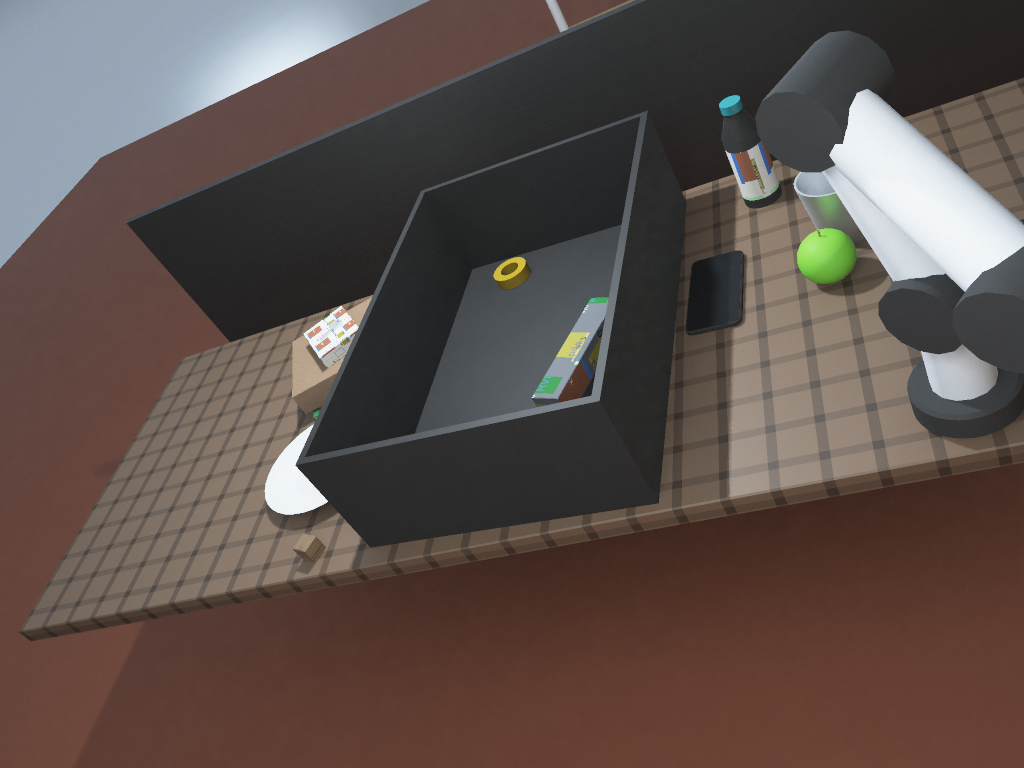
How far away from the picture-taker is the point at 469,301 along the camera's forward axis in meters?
1.526

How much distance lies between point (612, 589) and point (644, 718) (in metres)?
0.277

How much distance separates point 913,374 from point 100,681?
209.1cm

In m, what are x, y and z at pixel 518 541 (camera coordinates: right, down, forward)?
(0.008, 0.188, 1.091)

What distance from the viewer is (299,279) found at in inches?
75.31

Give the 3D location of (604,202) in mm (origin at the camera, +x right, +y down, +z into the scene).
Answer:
(147, -289, 1454)

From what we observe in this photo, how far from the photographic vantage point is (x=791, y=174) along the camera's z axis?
136.2 centimetres

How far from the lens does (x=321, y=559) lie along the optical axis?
1.228m

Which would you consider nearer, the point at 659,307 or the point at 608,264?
the point at 659,307

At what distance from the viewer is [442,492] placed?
1085 mm

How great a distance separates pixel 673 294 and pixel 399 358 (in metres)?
0.404

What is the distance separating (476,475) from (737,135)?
24.13 inches

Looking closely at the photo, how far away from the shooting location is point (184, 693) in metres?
2.091

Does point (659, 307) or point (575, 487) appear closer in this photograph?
point (575, 487)

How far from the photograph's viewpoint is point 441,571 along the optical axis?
198.8 cm

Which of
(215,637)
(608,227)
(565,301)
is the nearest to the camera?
(565,301)

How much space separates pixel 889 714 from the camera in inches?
52.92
